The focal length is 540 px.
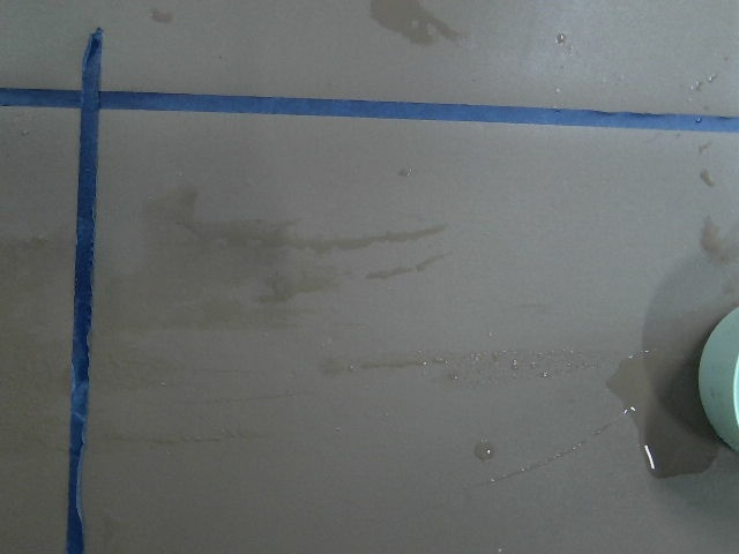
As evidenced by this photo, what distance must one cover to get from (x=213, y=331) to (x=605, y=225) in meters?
0.238

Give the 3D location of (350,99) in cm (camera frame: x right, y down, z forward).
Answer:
(-1.1, -10.5, 31.1)

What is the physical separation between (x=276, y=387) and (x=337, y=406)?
37 millimetres

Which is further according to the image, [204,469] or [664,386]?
[664,386]

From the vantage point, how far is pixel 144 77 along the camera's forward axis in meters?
0.303

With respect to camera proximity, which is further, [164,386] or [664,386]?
[664,386]

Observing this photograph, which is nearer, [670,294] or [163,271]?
[163,271]

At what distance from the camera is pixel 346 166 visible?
1.018 feet

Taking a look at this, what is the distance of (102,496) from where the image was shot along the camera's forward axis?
0.972 feet

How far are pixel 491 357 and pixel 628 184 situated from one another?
13.3cm

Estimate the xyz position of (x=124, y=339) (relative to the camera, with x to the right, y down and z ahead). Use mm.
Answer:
(-137, 33, 299)

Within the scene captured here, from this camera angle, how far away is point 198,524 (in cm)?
30.0

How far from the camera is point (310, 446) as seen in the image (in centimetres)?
30.5

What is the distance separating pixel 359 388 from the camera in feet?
1.011

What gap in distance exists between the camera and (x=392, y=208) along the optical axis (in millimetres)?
312

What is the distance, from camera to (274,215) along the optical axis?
30.7 cm

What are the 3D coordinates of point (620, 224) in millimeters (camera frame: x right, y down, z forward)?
(150, -33, 321)

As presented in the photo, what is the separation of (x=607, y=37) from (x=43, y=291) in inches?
14.15

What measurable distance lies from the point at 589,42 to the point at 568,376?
7.90 inches

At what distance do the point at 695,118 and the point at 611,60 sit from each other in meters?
0.063

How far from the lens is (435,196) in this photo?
0.314 meters
